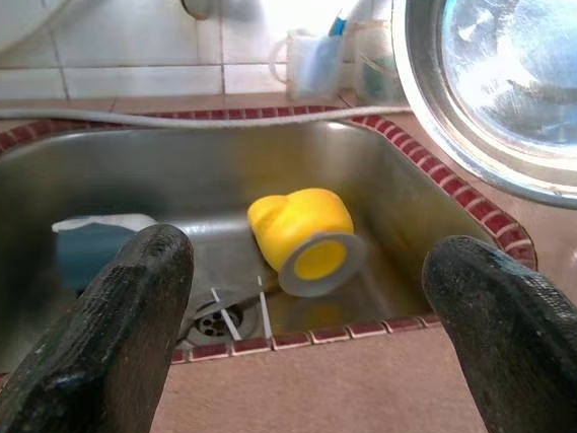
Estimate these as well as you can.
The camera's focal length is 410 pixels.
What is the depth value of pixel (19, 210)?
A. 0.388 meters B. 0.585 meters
A.
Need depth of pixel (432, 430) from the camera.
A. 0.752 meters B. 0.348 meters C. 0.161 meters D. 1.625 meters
C.
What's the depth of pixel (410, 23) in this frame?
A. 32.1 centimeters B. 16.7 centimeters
B.
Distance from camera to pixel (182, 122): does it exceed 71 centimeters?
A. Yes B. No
B.
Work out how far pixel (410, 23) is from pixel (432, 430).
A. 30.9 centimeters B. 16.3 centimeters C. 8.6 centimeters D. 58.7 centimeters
B.
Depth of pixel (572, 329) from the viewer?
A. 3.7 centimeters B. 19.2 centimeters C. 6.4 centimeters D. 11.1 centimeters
C.
